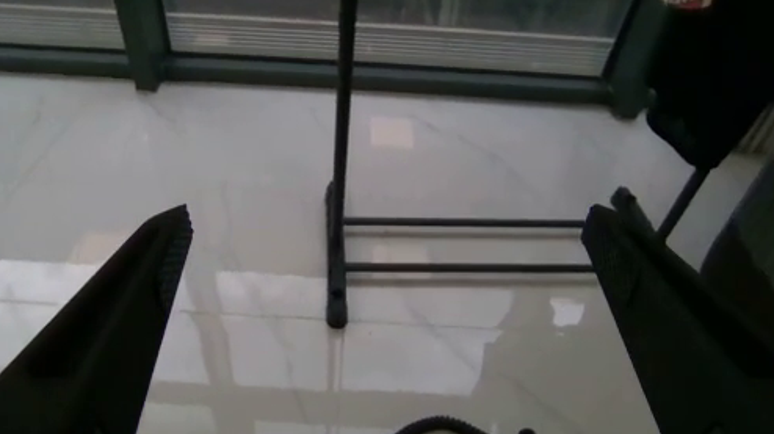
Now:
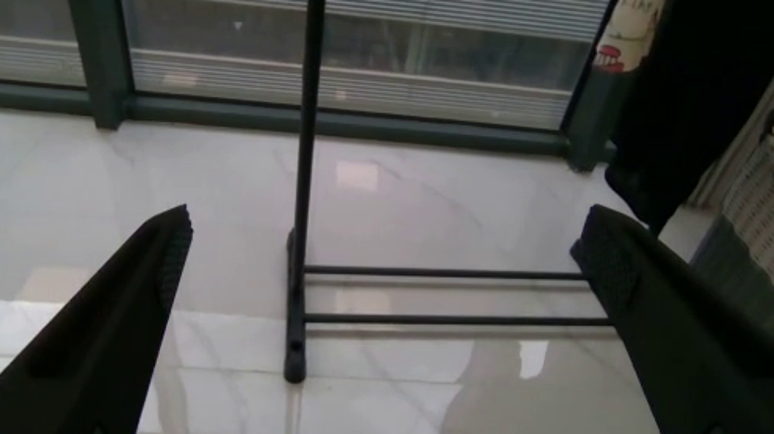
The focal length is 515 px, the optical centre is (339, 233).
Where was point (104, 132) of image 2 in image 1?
[144, 94]
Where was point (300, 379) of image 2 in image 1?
[341, 325]
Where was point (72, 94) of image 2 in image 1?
[112, 58]
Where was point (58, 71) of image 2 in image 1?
[97, 37]
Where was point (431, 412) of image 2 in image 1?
[470, 355]
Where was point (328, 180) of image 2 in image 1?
[363, 136]
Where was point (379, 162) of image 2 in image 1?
[415, 115]
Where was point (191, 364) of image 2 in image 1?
[235, 310]
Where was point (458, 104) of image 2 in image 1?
[494, 53]
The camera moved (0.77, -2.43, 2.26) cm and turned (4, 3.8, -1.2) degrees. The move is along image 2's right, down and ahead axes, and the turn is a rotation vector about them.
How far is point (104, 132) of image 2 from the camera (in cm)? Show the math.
Same point in image 1: (144, 94)
Lens distortion: small
With the camera's turn undone = (144, 94) rotated by (-4, -3.8, 1.2) degrees = (110, 124)
Disparity in y = 124 - 132 = -8 px, too small to triangulate
Estimated depth ≈ 152.0 cm
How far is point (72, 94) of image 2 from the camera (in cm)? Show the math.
Same point in image 1: (112, 58)
Lens distortion: small
With the camera's turn undone = (112, 58) rotated by (-4, -3.8, 1.2) degrees = (79, 87)
Disparity in x = 79 - 72 = 7 px, too small to triangulate
Estimated depth ≈ 154.8 cm
